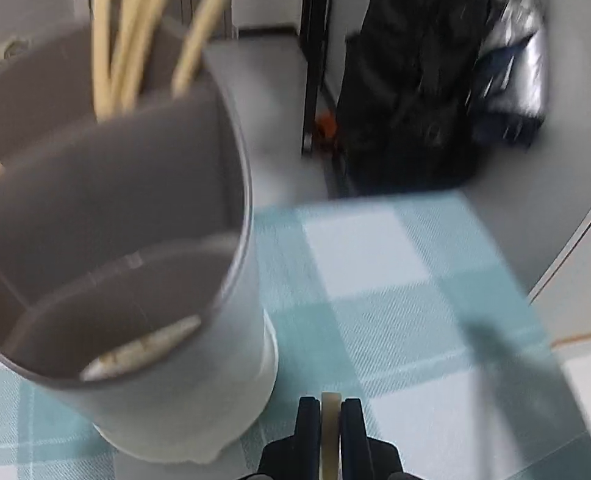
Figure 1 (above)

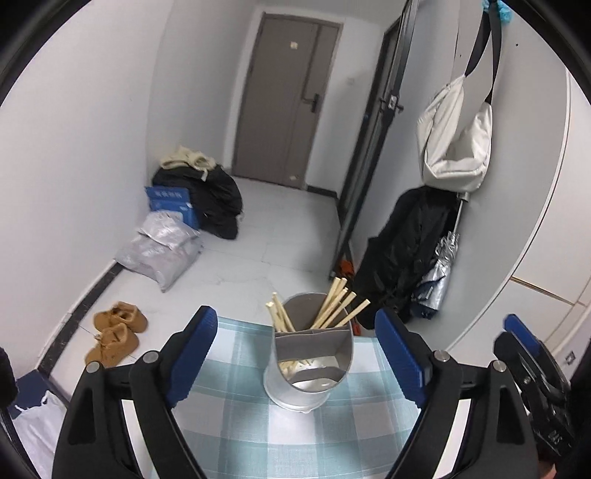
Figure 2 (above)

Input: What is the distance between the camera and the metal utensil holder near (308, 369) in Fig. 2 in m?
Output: About 0.270 m.
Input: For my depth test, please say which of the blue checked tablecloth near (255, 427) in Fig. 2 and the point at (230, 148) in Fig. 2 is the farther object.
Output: The point at (230, 148) in Fig. 2.
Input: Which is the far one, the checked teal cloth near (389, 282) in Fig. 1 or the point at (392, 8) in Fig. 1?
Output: The point at (392, 8) in Fig. 1.
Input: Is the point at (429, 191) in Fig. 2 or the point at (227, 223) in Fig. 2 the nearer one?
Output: The point at (429, 191) in Fig. 2.
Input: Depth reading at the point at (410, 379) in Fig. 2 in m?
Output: About 0.067 m.
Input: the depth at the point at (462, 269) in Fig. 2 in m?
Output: About 0.441 m.
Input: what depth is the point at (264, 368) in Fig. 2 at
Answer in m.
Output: About 0.363 m.
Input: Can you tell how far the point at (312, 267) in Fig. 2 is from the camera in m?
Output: About 1.345 m.
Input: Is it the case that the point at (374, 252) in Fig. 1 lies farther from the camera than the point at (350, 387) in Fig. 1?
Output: Yes.
